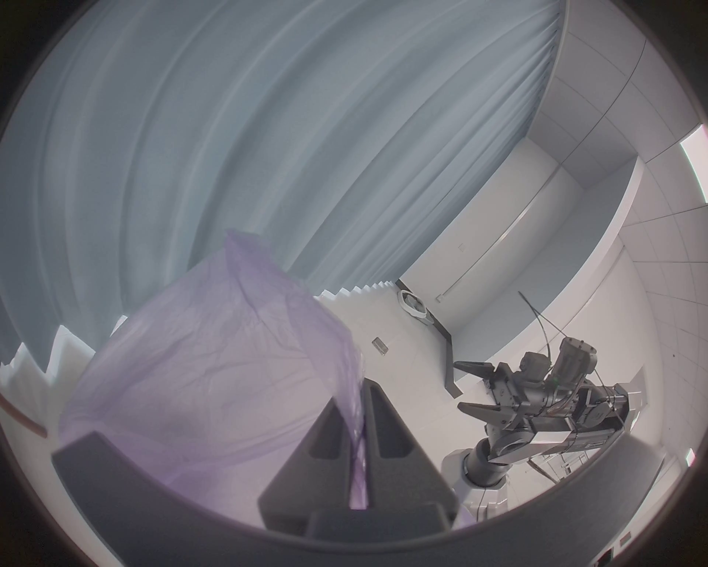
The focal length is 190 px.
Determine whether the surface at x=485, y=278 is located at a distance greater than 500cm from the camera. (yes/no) No
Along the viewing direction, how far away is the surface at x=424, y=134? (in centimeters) 55.0cm
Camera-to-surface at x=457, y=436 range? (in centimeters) 94.7cm
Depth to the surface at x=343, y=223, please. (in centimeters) 69.7cm
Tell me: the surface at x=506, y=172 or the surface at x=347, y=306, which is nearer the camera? The surface at x=347, y=306
